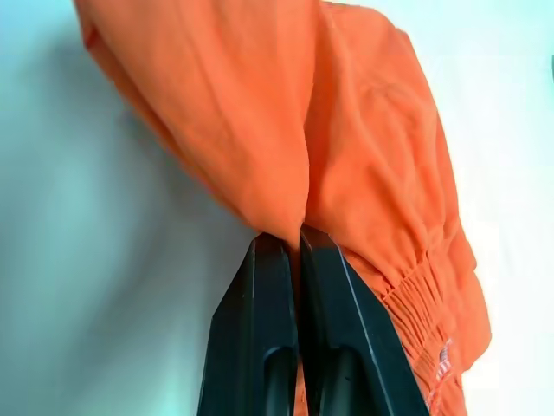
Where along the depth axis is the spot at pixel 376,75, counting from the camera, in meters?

about 0.142 meters

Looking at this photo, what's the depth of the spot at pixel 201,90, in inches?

about 2.8 inches

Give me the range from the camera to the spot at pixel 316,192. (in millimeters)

about 97 millimeters

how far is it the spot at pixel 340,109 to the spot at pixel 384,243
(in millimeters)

about 46 millimeters

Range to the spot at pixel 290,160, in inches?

about 3.2 inches

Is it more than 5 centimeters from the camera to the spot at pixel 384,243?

yep

